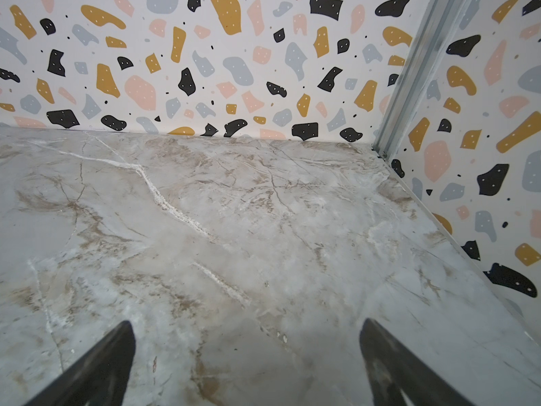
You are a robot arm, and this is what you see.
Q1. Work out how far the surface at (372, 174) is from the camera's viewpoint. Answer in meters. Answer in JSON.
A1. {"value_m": 0.394}

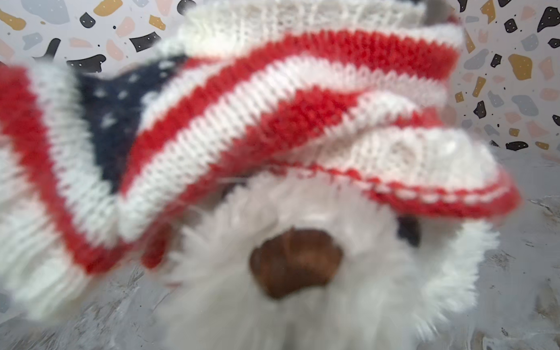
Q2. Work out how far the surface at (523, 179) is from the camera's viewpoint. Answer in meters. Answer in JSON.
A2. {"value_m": 0.493}

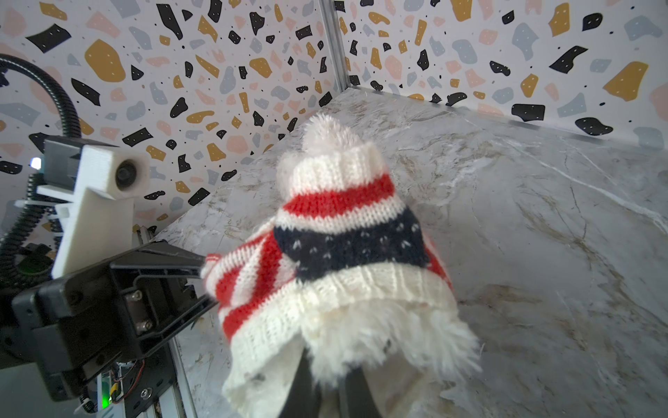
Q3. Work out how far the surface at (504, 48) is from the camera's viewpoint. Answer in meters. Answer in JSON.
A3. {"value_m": 0.450}

